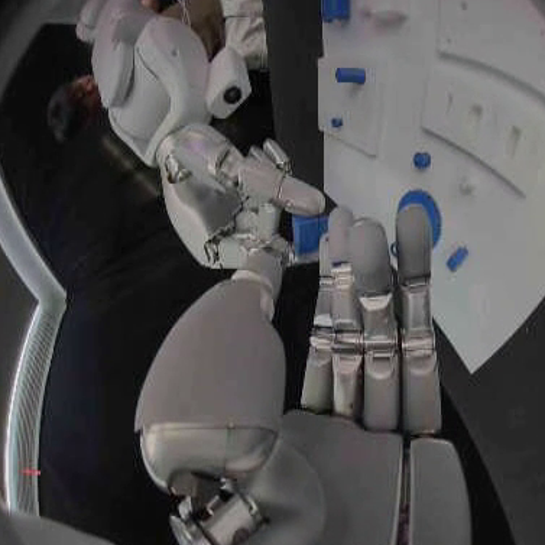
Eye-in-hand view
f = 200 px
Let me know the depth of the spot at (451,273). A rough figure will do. roughly 16 centimeters
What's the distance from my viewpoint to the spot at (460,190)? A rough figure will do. roughly 13 centimeters
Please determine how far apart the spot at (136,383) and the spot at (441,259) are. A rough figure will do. roughly 97 centimeters
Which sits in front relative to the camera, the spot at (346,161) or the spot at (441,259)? the spot at (441,259)
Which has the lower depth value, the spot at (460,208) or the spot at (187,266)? the spot at (460,208)
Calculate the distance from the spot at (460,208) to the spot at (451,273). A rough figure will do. roughly 6 centimeters
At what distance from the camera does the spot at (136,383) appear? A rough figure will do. roughly 66 centimeters
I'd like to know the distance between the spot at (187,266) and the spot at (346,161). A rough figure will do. roughly 97 centimeters
